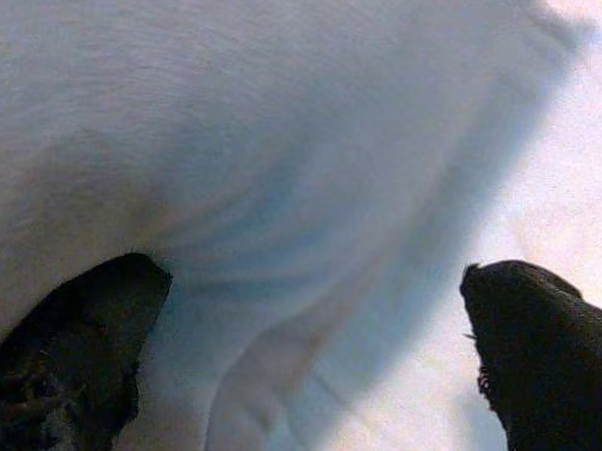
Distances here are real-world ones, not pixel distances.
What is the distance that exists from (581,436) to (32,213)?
3.10 inches

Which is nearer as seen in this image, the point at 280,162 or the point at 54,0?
the point at 54,0

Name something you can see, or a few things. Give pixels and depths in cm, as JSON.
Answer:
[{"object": "grey cloth", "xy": [186, 106], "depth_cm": 6.6}]

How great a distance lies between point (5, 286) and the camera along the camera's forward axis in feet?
0.195

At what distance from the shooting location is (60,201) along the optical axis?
0.061 metres

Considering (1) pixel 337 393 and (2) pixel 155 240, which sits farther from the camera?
(1) pixel 337 393

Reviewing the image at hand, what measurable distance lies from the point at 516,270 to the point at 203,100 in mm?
64

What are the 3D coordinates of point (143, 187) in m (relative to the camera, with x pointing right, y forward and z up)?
(-0.022, 0.068, 0.005)

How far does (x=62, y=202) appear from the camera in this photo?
61 mm

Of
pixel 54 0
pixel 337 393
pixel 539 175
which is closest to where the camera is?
pixel 54 0

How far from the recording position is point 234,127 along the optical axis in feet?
0.236

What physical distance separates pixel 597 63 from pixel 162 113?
0.262 meters

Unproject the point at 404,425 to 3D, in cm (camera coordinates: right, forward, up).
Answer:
(3.5, 16.6, -6.8)

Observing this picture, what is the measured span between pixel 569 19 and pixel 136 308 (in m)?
0.290

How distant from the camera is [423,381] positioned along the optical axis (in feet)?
0.563

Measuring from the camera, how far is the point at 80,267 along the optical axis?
0.068 metres

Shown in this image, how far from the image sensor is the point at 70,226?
63 mm

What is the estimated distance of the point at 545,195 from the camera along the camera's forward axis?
0.710 feet
